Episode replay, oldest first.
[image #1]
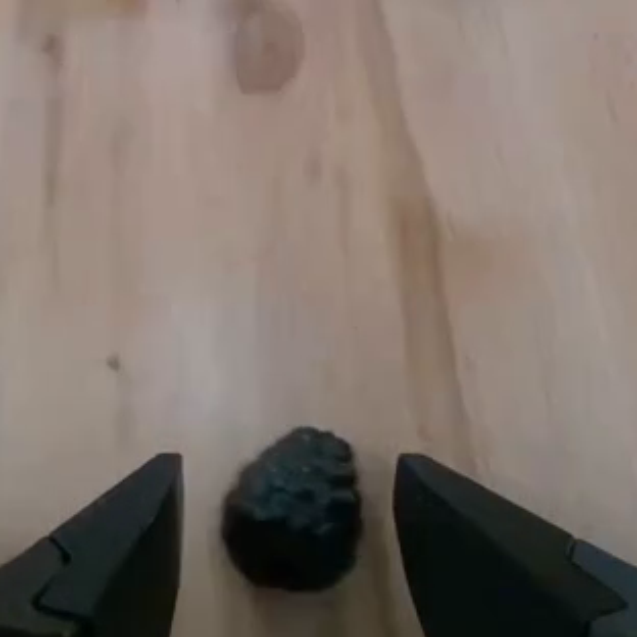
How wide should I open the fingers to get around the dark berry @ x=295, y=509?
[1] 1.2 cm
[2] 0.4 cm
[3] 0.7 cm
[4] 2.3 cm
4
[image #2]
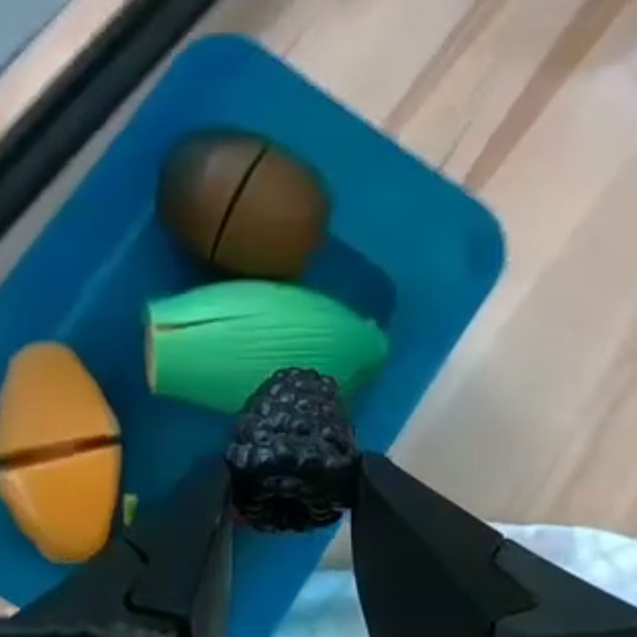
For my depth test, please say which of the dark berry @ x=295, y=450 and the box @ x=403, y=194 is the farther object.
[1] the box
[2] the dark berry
1
